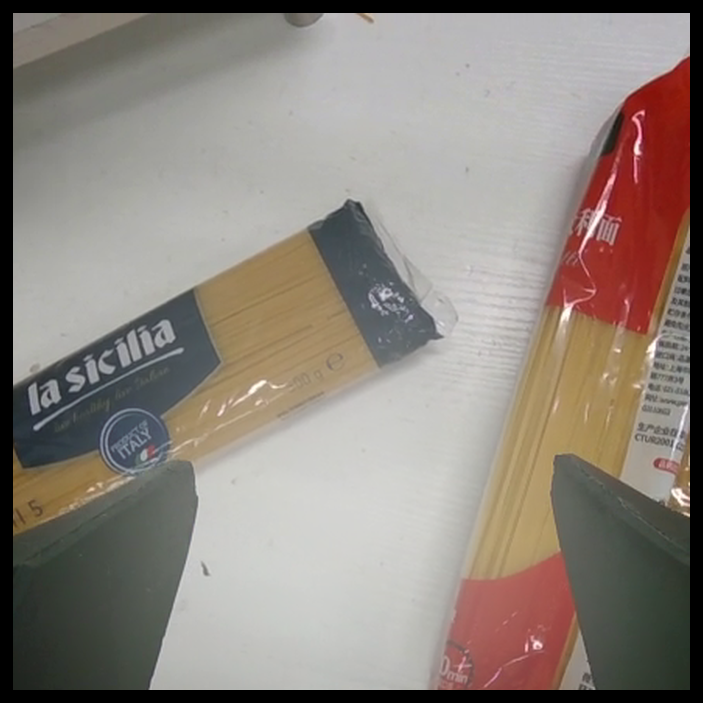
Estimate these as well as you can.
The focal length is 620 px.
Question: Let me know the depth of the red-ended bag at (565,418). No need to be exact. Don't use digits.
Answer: two hundred thirty-two millimetres

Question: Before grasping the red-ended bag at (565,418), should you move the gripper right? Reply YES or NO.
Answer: YES

